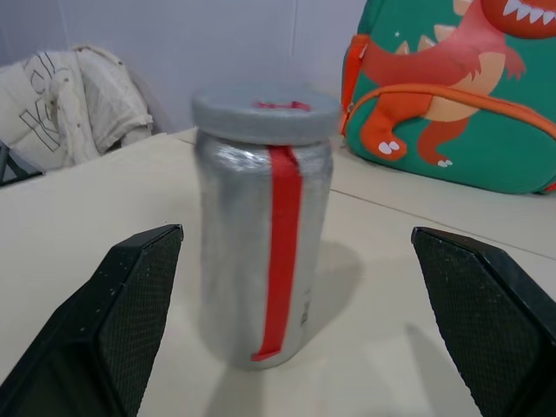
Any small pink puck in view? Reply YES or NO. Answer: NO.
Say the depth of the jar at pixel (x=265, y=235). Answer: Around 115mm.
